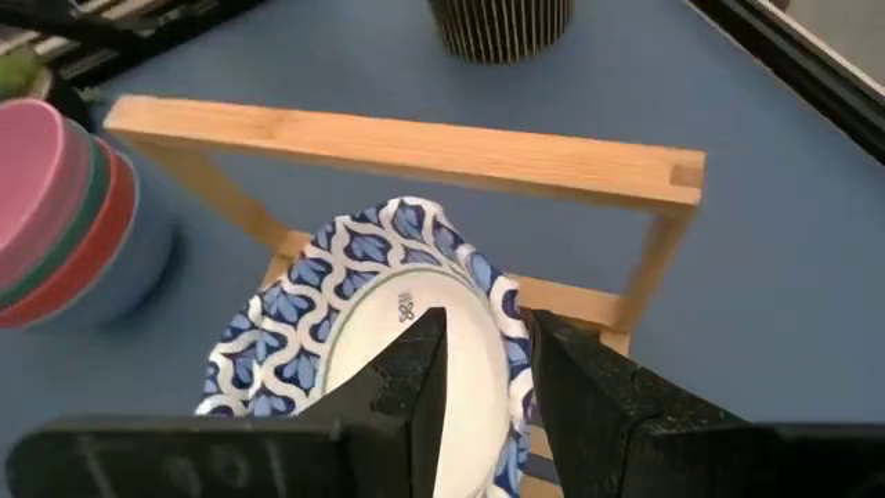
L/R offset to the red bowl @ (x=72, y=277) from the tips? [inches] Roughly is fine.
Answer:
10in left
Is the green bowl @ (x=65, y=244) located on the left relative to the gripper in this image? Yes or no?
Answer:
Yes
How far past the fingertips, in the pointing direction, is the green bowl @ (x=65, y=244)? [inches] Roughly is fine.
Answer:
6in
Tell me the along-axis distance from the gripper's tips to the red bowl @ (x=72, y=277). [inches] Roughly is fine.
Answer:
6in
